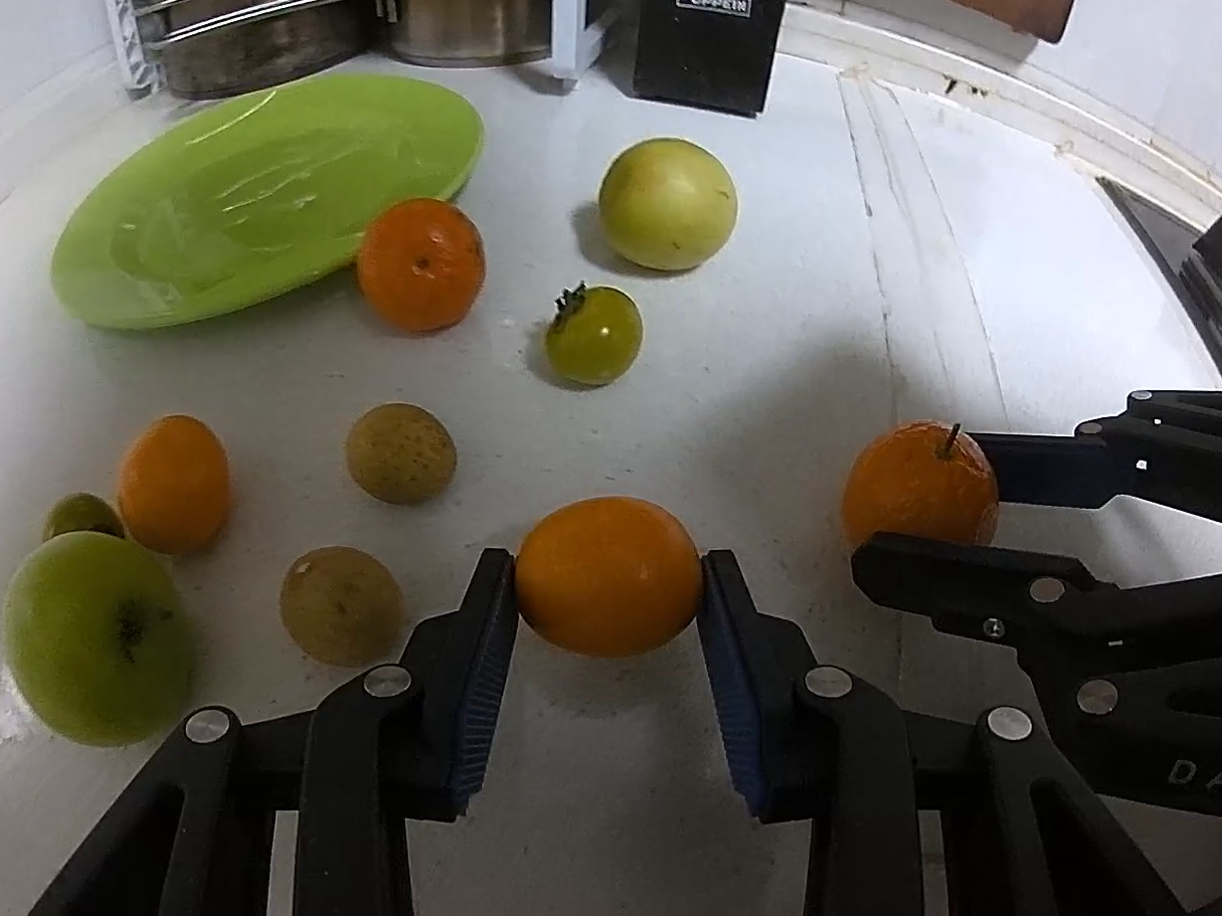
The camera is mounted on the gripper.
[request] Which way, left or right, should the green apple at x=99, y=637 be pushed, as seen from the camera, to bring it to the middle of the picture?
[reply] Right
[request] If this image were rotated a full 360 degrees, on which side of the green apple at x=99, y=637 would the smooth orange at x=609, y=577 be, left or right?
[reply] Right
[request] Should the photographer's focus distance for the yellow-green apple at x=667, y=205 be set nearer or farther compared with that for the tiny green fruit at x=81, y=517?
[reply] Farther
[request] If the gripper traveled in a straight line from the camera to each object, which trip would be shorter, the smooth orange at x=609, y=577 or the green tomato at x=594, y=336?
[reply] The smooth orange
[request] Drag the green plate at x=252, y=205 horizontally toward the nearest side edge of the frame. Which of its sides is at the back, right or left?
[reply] Right
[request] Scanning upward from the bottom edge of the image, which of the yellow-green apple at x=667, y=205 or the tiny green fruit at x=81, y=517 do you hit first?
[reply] The tiny green fruit
